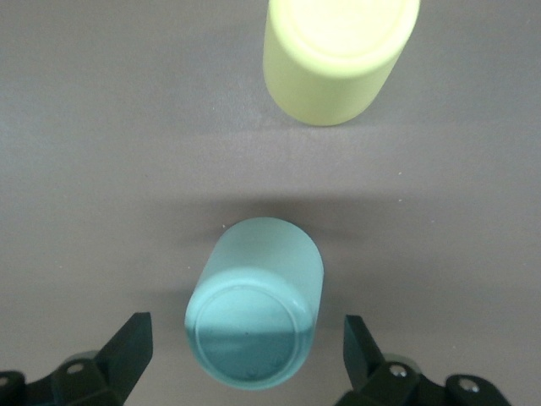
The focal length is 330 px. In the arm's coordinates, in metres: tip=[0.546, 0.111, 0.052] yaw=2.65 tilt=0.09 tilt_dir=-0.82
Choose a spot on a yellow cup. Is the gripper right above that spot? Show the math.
Yellow cup: pixel (338, 50)
Spot straight below the gripper: (251, 323)
Error right in the image ≈ 0.040 m
Error up in the image ≈ 0.120 m
Image right, in the arm's axes = (cos(yaw), sin(yaw)) = (cos(2.65), sin(2.65)) = (-0.882, 0.472)
Image up, in the arm's axes = (-sin(yaw), cos(yaw)) = (-0.472, -0.882)
Move = error right · image right + error up · image up = 0.040 · (-0.882, 0.472) + 0.120 · (-0.472, -0.882) = (-0.092, -0.087) m
New position = tip + move = (0.546, 0.111) + (-0.092, -0.087) = (0.454, 0.024) m
Distance to move = √((-0.092)² + (-0.087)²) = 0.127 m
Lined up (within 0.02 m)? 0.127 ≥ 0.02, so no
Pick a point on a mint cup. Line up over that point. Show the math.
Mint cup: pixel (263, 270)
Spot straight below the gripper: (251, 323)
Error right in the image ≈ 0.009 m
Error up in the image ≈ 0.034 m
Image right, in the arm's axes = (cos(yaw), sin(yaw)) = (cos(2.65), sin(2.65)) = (-0.882, 0.472)
Image up, in the arm's axes = (-sin(yaw), cos(yaw)) = (-0.472, -0.882)
Move = error right · image right + error up · image up = 0.009 · (-0.882, 0.472) + 0.034 · (-0.472, -0.882) = (-0.024, -0.026) m
New position = tip + move = (0.546, 0.111) + (-0.024, -0.026) = (0.522, 0.085) m
Distance to move = √((-0.024)² + (-0.026)²) = 0.035 m
Lined up before moving (within 0.02 m)? 0.035 ≥ 0.02, so no
